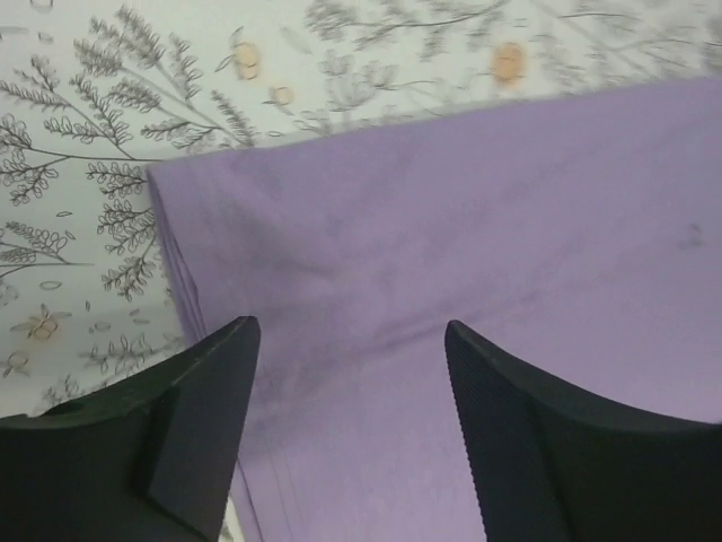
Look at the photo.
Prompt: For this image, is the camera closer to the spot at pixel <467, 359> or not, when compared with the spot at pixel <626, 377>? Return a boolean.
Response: true

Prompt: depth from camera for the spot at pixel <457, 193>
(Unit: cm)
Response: 22.0

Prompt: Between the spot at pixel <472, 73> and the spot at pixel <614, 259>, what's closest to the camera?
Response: spot at pixel <472, 73>

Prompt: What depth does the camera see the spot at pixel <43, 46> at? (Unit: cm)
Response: 15.1

